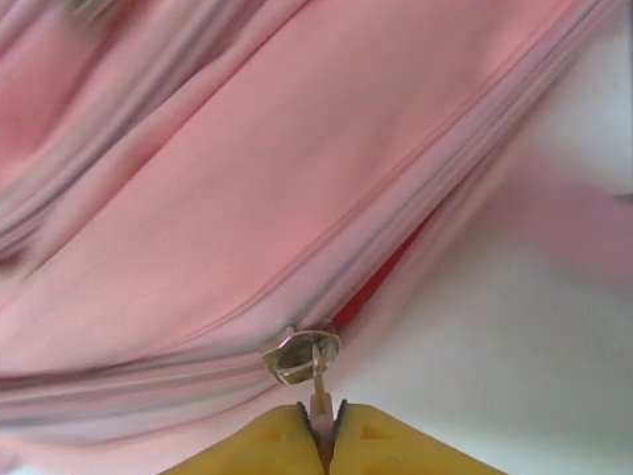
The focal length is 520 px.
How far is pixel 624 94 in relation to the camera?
16.2 cm

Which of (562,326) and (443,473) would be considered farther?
(562,326)

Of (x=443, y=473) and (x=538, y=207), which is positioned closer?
(x=443, y=473)

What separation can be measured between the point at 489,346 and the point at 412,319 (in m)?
0.025

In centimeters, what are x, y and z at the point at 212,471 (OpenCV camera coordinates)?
(-1.4, 3.1, 6.9)

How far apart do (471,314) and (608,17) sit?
10.3cm

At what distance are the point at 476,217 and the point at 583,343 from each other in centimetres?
4.9

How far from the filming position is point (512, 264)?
0.162m

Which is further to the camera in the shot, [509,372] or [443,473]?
[509,372]

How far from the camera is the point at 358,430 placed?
0.080 metres

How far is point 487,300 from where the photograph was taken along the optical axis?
0.532 feet

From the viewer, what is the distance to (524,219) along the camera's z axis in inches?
6.44

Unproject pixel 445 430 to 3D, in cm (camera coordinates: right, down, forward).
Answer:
(3.9, 5.9, 15.8)

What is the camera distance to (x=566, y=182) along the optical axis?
6.36 inches

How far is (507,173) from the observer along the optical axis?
16.9 cm

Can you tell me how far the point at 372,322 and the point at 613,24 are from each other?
0.408 feet

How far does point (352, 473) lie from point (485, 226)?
0.384 feet

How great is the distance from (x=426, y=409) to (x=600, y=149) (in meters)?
0.097

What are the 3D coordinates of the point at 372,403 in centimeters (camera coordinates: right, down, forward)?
(1.8, 5.4, 16.8)

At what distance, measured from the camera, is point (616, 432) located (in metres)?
0.142

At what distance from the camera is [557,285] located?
0.512 feet
